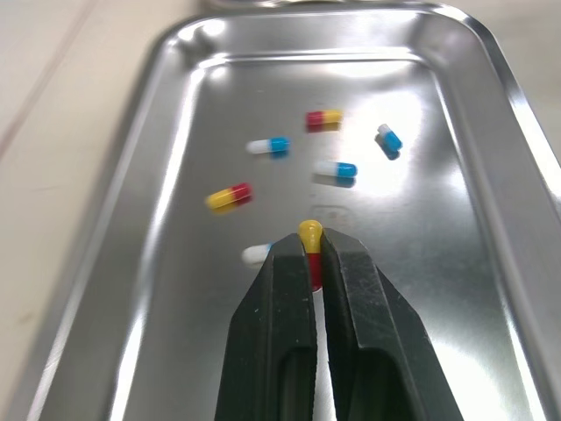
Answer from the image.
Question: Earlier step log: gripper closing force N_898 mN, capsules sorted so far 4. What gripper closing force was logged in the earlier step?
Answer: The logged gripper closing force was N_898 mN.

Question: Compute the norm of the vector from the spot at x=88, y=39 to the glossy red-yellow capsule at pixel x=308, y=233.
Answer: 27 cm

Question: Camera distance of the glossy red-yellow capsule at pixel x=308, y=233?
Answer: 10 cm

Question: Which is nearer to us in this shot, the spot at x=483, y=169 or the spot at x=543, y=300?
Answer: The spot at x=543, y=300

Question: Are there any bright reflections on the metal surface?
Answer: Yes, the shiny metal shows several bright reflections.

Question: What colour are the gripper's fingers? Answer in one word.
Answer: Black

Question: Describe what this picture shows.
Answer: A dark two-fingered gripper holds a capsule above a shiny metal tray where several other two-coloured capsules lie.

